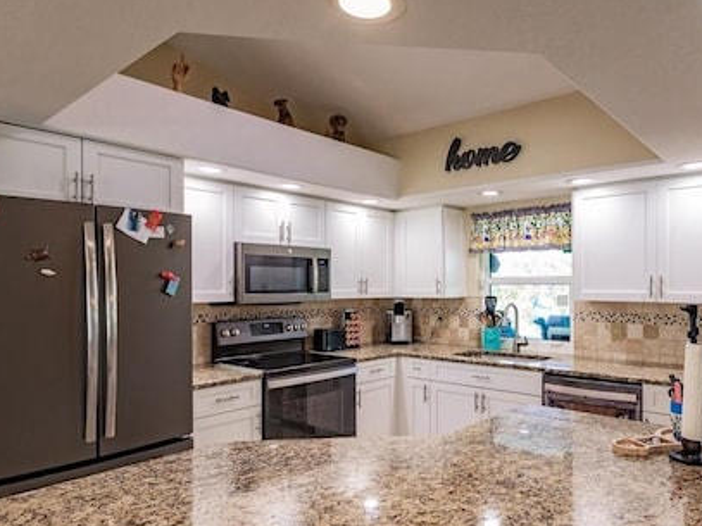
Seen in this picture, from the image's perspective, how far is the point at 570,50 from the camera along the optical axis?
1.51 m

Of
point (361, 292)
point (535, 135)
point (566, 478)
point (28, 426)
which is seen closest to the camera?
point (566, 478)

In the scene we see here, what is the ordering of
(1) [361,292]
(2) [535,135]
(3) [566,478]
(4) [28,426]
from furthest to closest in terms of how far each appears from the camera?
(1) [361,292] > (2) [535,135] > (4) [28,426] > (3) [566,478]

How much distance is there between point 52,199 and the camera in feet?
8.17

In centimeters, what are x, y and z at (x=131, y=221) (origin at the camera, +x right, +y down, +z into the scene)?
(-94, -17, 250)

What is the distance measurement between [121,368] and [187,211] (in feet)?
3.64

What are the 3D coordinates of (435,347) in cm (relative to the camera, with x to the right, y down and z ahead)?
(72, 71, 435)

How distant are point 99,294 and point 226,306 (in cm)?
144

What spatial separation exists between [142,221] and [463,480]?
1.85 meters

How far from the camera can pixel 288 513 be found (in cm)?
119

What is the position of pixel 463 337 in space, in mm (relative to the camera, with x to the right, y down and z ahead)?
(950, 628, 4353)

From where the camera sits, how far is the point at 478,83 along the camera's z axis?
320cm

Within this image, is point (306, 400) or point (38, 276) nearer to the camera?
point (38, 276)

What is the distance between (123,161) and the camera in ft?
9.03

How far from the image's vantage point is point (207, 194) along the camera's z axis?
10.9 feet

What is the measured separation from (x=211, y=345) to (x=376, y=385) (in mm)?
1178

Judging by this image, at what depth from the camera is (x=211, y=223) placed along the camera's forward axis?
3.32 metres

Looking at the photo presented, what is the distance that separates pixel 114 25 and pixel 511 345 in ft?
10.9

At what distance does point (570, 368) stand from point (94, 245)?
2.62 meters

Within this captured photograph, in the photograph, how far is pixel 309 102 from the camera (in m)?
3.88

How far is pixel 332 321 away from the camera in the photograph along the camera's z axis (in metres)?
4.36

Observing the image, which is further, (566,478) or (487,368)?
(487,368)

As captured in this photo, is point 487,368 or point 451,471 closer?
point 451,471
